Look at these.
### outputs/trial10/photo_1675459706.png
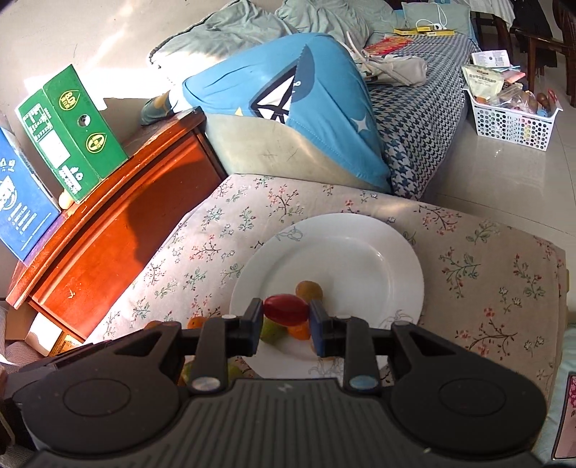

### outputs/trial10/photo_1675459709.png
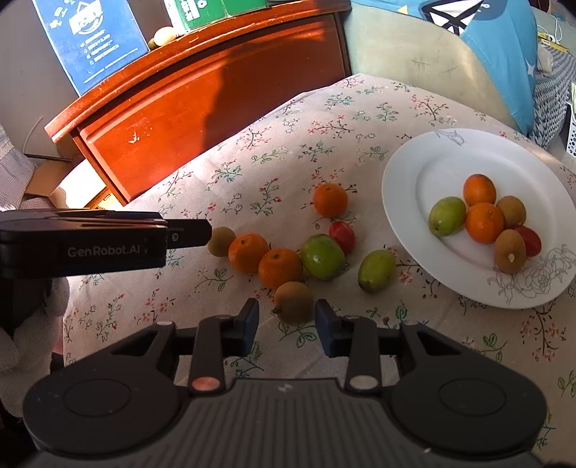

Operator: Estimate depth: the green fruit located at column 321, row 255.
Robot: About 7 in
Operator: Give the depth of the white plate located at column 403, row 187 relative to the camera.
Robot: About 8 in
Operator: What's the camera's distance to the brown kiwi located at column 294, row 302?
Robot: About 7 in
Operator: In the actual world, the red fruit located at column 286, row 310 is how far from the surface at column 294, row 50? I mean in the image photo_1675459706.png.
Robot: About 11 in
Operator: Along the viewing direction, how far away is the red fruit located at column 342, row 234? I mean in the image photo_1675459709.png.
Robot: About 8 in
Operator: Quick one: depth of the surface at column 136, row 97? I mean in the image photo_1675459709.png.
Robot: About 11 in
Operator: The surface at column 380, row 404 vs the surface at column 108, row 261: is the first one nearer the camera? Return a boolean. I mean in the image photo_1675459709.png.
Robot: True
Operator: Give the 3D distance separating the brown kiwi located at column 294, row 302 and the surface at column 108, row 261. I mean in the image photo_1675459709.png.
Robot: About 4 in
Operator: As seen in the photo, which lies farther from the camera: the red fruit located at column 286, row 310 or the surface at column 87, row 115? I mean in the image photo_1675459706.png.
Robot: The surface at column 87, row 115
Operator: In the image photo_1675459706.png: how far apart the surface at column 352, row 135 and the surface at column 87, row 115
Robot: About 15 in
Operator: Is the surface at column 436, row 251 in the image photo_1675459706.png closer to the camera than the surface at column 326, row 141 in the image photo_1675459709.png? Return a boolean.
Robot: True
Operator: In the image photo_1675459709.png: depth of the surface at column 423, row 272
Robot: About 7 in
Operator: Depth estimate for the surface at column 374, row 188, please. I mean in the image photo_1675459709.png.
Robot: About 9 in
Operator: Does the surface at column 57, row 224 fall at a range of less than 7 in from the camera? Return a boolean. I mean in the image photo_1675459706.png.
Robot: False
